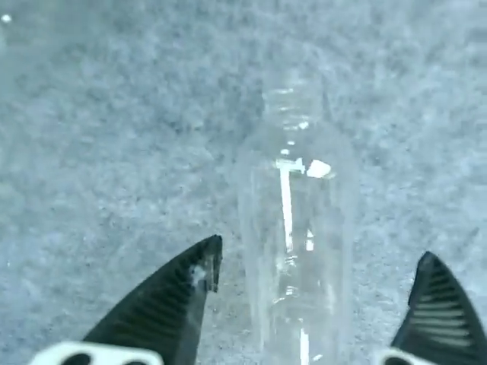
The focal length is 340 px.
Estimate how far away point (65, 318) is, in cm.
17.8
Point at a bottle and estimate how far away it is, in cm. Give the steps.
Pixel: (297, 167)
Edges: (239, 216), (353, 216)
Size in the image = 353 - 239 = 114 px
True size ~ 4.8 cm
Depth = focal length * true size / size in the image = 340 * 4.8 / 114 = 14.3 cm
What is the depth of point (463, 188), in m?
0.137
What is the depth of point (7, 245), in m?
0.160
